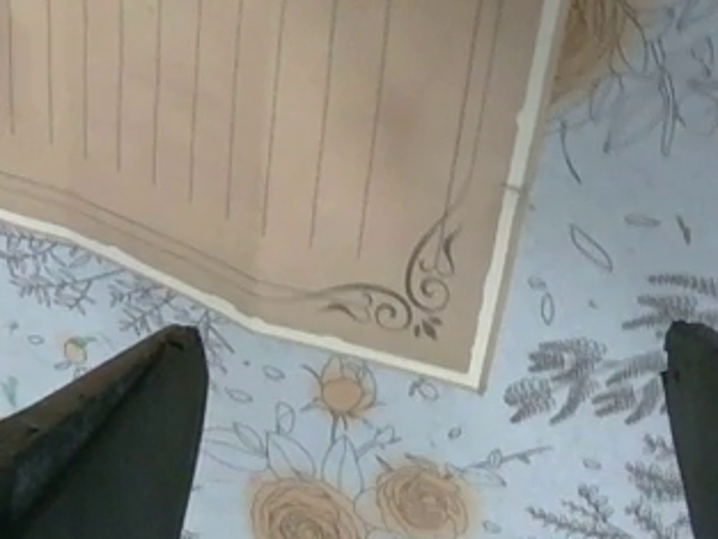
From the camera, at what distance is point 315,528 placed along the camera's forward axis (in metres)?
0.296

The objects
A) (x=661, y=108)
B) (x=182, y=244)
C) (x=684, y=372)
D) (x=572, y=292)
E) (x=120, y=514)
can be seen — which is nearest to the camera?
(x=120, y=514)

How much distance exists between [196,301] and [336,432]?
5.3 centimetres

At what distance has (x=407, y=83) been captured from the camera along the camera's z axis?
0.729 ft

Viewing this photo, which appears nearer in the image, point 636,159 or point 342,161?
point 636,159

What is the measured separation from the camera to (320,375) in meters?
0.270

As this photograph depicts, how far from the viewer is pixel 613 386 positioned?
233mm

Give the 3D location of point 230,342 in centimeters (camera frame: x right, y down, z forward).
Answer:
(-3.5, 2.0, 27.9)

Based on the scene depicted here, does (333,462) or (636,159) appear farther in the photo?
(333,462)

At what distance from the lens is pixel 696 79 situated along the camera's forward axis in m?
0.194

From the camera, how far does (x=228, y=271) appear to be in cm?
26.8

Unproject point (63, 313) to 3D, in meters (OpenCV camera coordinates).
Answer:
(-0.087, 0.013, 0.303)

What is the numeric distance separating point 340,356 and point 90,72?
9.8cm

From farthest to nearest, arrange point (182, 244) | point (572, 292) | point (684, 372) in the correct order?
point (182, 244) → point (572, 292) → point (684, 372)

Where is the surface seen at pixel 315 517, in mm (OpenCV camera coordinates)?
(-12, 72, 294)

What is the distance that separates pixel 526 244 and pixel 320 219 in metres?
0.053

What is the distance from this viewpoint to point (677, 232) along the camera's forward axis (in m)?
0.210

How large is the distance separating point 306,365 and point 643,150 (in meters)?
0.111

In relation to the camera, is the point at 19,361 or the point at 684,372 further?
the point at 19,361

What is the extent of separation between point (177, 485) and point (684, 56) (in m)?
0.127

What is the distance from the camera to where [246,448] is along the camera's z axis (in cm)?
29.4

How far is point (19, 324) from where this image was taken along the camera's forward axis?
313 mm

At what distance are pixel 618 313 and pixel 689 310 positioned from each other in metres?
0.016
